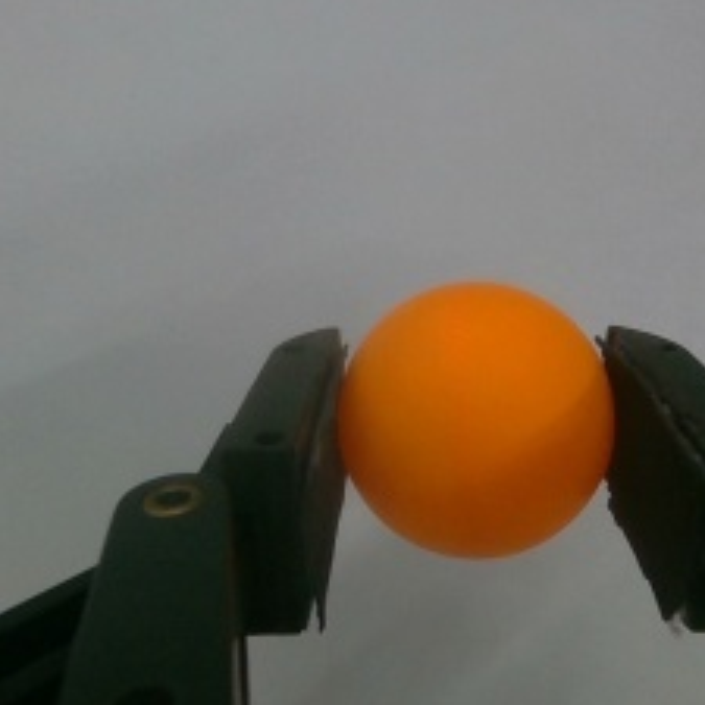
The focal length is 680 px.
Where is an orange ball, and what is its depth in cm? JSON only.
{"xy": [474, 399], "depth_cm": 7.5}
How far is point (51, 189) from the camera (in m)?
0.20
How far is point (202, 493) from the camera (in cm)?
6.9
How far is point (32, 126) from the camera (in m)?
0.21
